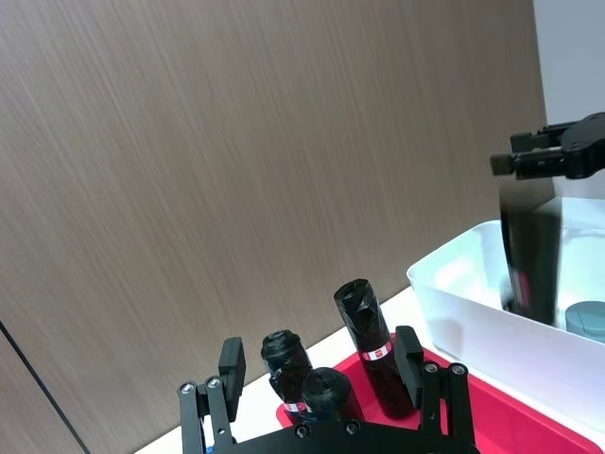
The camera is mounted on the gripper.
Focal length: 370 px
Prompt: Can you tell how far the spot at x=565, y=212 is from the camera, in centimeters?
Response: The camera sees the spot at x=565, y=212 at a depth of 75.9 cm.

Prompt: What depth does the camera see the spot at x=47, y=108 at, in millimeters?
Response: The spot at x=47, y=108 appears at a camera distance of 432 mm.

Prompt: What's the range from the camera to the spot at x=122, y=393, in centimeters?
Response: The spot at x=122, y=393 sits 49.1 cm from the camera.

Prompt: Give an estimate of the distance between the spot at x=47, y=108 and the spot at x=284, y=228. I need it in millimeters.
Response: distance from the spot at x=47, y=108 to the spot at x=284, y=228 is roughly 335 mm

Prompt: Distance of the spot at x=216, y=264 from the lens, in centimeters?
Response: Measured from the camera, the spot at x=216, y=264 is 53.2 cm away.

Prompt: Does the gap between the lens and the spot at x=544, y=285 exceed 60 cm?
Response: no

